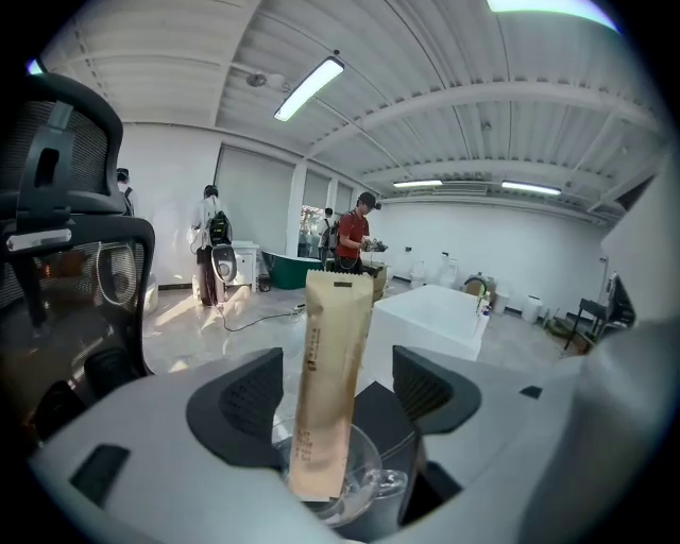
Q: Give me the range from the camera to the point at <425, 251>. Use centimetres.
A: 429.6 cm
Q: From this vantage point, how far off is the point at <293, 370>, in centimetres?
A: 110.7 cm
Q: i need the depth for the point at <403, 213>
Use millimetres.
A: 4633 mm
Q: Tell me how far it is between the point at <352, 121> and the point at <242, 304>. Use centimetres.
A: 292.4 cm
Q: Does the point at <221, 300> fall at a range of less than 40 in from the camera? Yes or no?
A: no
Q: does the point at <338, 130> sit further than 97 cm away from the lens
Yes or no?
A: yes
